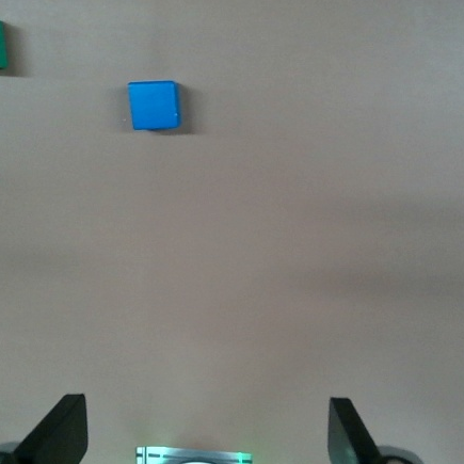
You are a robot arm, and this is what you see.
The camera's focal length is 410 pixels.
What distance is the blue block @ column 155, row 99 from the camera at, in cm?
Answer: 45.2
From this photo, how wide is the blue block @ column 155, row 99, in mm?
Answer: 54
